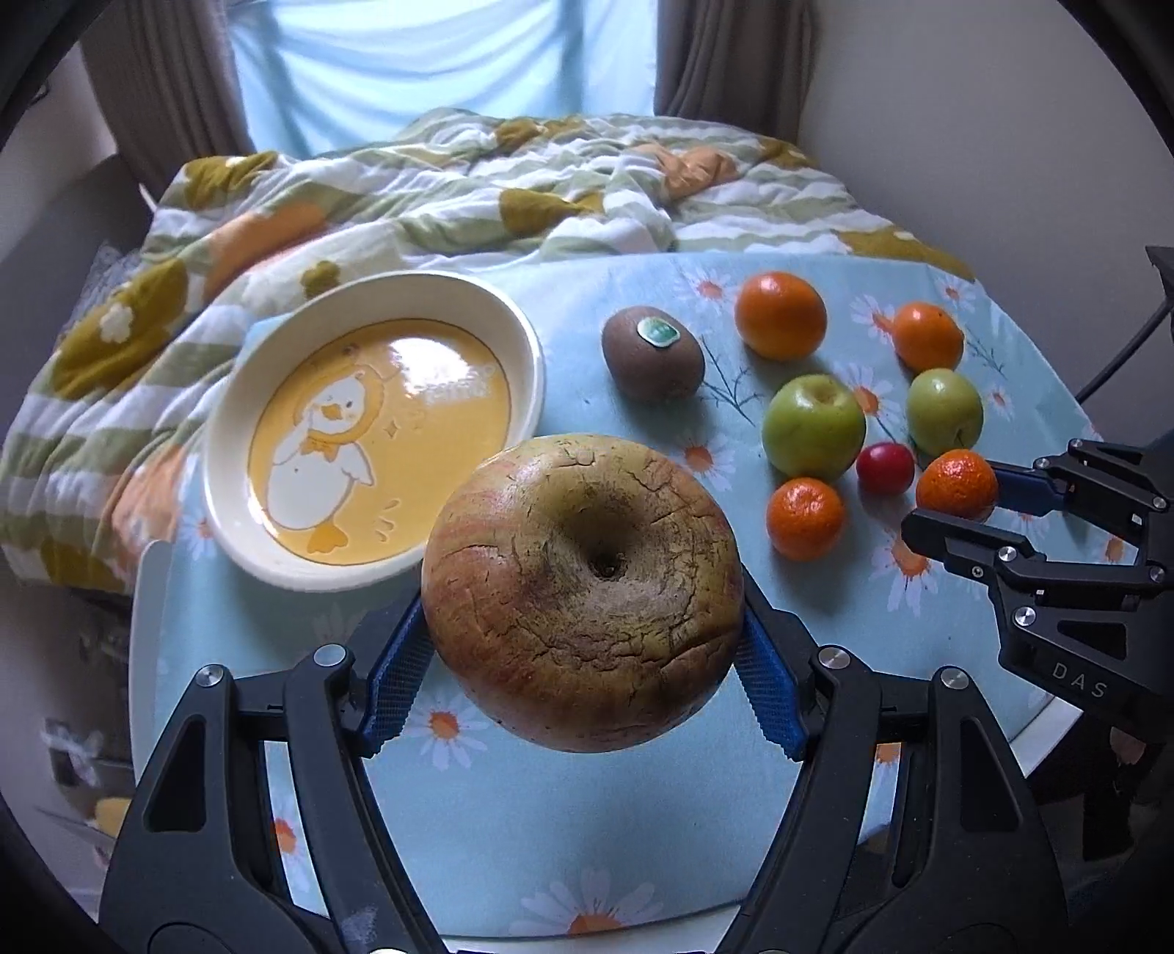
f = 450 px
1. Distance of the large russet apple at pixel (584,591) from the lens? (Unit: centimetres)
8.2
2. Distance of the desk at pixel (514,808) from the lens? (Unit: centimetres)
13.7
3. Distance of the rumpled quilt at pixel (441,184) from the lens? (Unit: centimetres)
69.3
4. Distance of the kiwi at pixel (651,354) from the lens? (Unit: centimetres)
21.9
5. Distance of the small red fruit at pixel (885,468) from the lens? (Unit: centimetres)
19.7
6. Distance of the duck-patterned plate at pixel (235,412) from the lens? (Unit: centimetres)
21.2
